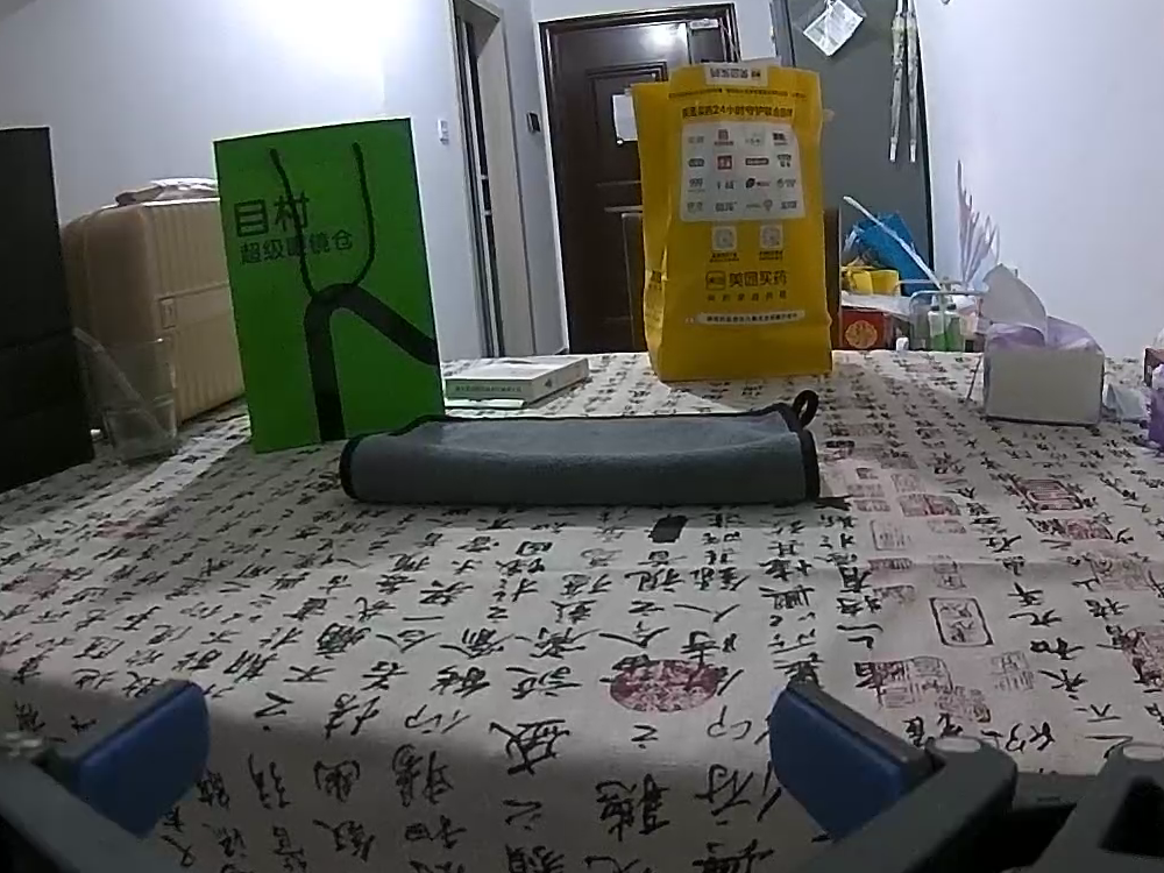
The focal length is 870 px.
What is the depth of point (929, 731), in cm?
25.4
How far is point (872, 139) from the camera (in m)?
2.940
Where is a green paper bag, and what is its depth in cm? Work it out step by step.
Pixel: (325, 236)
Edges: (231, 296), (428, 271)
Apparent size = sqrt((428 - 231)^2 + (296 - 271)^2) = 199 px
Real size ≈ 16.8 cm
Depth = focal length * real size / apparent size = 870 * 16.8 / 199 = 73.4 cm
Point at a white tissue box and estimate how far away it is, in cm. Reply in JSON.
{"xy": [1029, 384], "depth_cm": 58.2}
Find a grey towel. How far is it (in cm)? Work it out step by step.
Pixel: (680, 458)
Edges: (342, 481), (813, 447)
Apparent size = sqrt((813 - 342)^2 + (481 - 447)^2) = 472 px
Real size ≈ 28.8 cm
Depth = focal length * real size / apparent size = 870 * 28.8 / 472 = 53.1 cm
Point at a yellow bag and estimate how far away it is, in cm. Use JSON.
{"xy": [725, 137], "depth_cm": 73.4}
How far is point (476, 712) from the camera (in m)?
0.306
